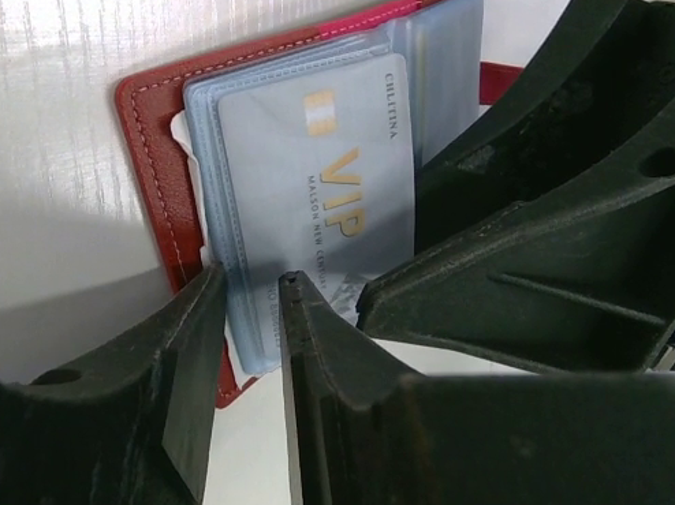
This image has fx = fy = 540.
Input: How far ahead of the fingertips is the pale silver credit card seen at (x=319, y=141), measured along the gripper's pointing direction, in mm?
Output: 26 mm
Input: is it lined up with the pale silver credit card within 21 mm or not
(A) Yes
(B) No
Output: B
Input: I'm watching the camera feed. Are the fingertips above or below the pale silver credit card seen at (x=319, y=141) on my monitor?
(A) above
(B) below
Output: B
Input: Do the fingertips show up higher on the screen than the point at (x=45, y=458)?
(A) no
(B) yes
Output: B
